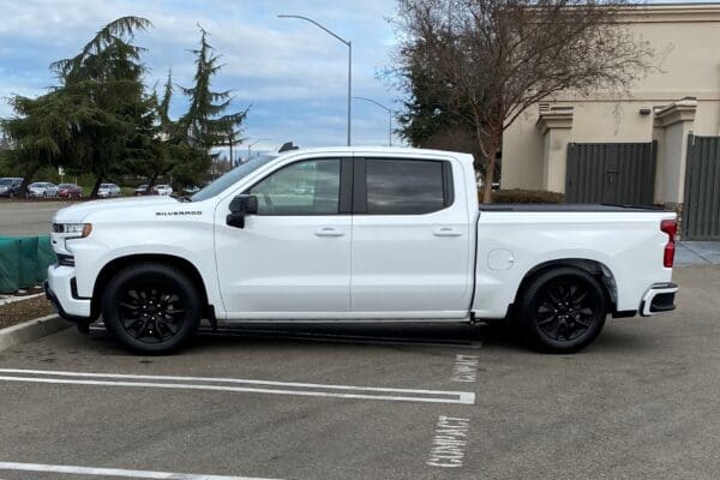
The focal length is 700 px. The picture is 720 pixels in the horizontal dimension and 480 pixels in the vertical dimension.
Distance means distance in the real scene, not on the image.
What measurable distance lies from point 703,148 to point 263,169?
12.2 m

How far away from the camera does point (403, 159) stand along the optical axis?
6.61 meters

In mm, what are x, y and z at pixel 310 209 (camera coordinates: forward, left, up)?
(6371, 450, 277)

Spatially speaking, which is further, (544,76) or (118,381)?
(544,76)

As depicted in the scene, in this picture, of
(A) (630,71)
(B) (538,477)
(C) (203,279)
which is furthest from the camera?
(A) (630,71)

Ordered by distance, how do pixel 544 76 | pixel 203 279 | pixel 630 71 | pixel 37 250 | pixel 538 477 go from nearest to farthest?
pixel 538 477 → pixel 203 279 → pixel 37 250 → pixel 544 76 → pixel 630 71

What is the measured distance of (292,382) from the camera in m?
5.76

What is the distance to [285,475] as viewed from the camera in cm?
403

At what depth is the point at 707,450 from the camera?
4.43 metres

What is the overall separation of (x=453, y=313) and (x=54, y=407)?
344cm

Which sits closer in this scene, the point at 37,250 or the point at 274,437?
the point at 274,437

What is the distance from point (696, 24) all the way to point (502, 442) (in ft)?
70.9

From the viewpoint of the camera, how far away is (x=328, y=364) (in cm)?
633

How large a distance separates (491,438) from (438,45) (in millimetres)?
15132

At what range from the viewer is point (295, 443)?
4.49 m

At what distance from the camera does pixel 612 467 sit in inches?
164

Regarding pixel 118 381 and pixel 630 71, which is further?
pixel 630 71

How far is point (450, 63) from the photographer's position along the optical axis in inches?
709

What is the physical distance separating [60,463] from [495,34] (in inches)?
628

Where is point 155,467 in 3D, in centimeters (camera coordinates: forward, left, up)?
(411, 119, -133)

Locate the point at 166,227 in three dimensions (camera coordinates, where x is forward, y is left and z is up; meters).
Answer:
(6.20, 1.70, 0.11)

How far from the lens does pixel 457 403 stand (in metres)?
5.28

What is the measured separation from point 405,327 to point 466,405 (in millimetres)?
2718
